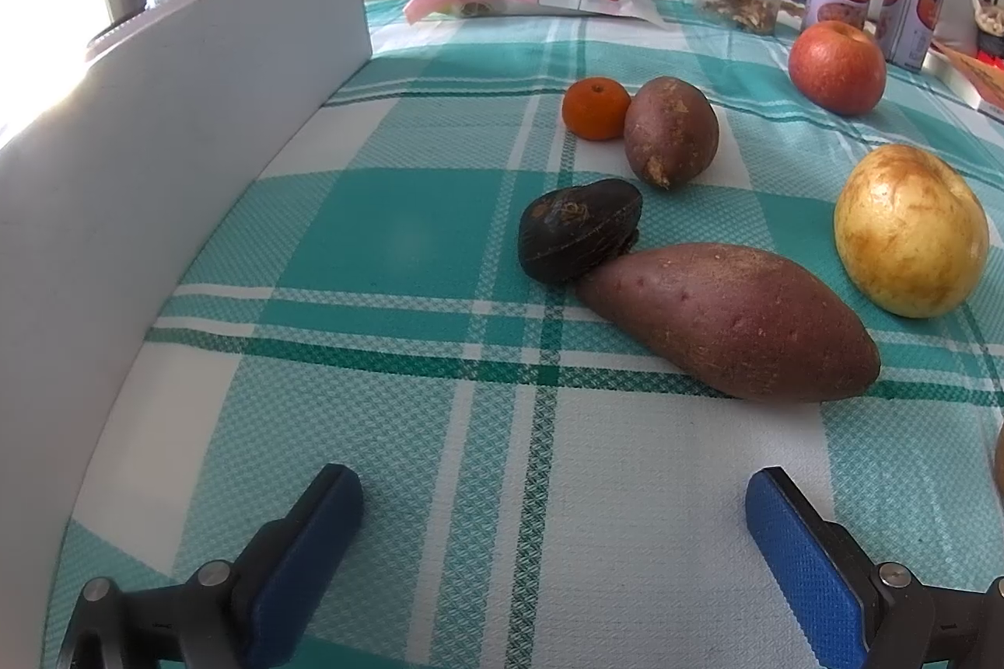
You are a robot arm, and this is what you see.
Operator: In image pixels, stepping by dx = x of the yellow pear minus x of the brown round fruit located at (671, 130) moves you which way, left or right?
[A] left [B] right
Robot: [B] right
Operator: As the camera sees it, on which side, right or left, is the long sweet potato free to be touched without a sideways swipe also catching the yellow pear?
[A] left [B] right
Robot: [A] left
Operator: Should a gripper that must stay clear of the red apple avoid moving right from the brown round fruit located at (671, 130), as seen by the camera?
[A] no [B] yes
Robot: [B] yes
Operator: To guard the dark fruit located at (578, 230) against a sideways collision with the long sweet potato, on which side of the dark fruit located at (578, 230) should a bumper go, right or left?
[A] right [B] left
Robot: [A] right
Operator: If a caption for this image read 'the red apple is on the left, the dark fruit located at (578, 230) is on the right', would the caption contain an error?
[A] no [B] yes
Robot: [B] yes
